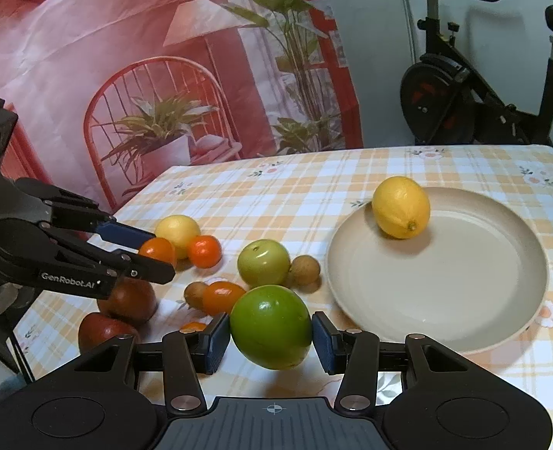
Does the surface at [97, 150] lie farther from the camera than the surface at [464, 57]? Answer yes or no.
no
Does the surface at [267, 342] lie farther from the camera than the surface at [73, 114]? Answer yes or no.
no
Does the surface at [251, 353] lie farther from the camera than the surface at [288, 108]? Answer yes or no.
no
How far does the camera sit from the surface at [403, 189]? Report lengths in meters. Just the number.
0.239
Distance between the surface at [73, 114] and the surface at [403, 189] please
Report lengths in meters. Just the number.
0.757
